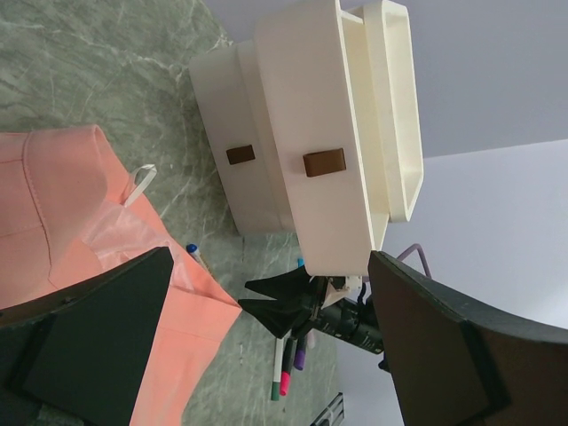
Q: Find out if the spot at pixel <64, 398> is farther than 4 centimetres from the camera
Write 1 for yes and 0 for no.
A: 1
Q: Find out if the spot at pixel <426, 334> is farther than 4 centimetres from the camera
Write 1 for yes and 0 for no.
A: 1
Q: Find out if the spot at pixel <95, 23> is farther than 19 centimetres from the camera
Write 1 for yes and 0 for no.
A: 1
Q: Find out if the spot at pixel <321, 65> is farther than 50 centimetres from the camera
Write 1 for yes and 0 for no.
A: 0
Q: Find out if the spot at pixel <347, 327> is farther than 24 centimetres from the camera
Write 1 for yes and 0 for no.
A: 1
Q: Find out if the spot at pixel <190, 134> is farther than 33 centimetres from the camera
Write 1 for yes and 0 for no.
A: 1
